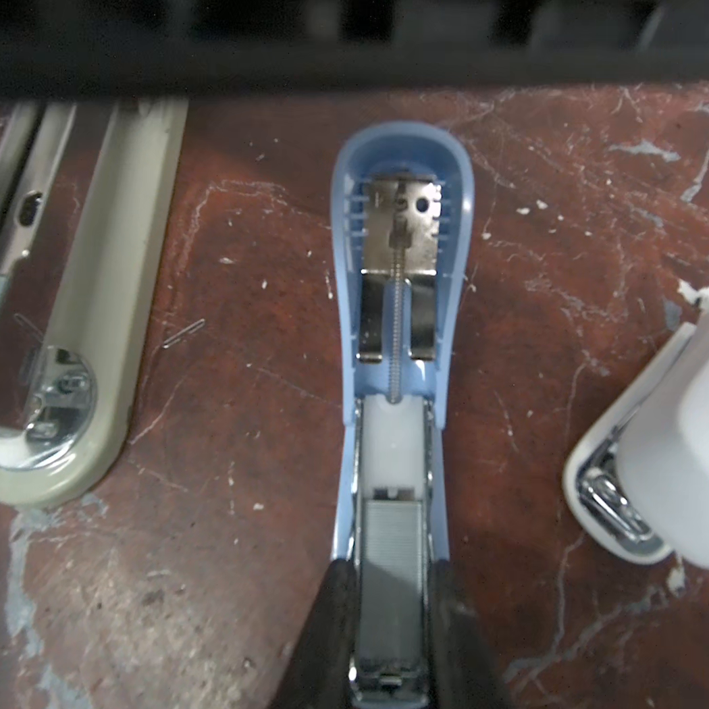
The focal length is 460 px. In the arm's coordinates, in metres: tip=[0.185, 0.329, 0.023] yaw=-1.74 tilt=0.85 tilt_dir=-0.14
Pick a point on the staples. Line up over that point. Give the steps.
Staples: at (392, 543)
Going straight down, the gripper lands at: (380, 581)
Error right in the picture ≈ 0.002 m
Error up in the picture ≈ 0.007 m
Picture right, in the arm's axes = (cos(yaw), sin(yaw)) = (cos(-1.74), sin(-1.74)) = (-0.168, -0.986)
Picture up, in the arm's axes = (-sin(yaw), cos(yaw)) = (0.986, -0.168)
Move = error right * picture right + error up * picture up = 0.002 * (-0.168, -0.986) + 0.007 * (0.986, -0.168) = (0.007, -0.003) m
Goal = tip + move = (0.185, 0.329) + (0.007, -0.003) = (0.192, 0.326) m
Distance to move = sqrt(0.007^2 + (-0.003)^2) = 0.008 m
Lined up to begin with (within 0.02 m)? 0.008 < 0.02, so yes
